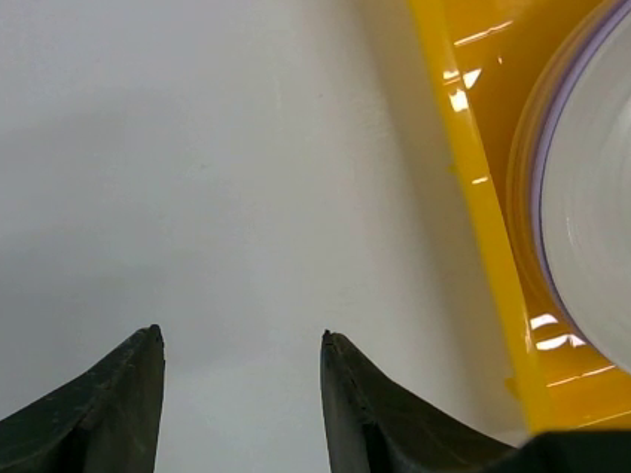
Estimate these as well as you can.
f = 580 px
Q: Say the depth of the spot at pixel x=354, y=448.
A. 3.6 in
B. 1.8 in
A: A.
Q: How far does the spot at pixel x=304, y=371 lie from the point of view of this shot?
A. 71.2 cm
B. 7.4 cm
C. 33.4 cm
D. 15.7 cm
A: C.
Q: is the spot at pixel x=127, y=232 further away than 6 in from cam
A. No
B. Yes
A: B.
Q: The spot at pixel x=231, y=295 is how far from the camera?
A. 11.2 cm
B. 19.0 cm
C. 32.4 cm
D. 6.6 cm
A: C.
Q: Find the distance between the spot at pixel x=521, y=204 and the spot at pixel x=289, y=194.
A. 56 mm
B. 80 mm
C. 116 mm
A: C.
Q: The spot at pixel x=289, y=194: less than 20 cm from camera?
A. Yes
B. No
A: B.
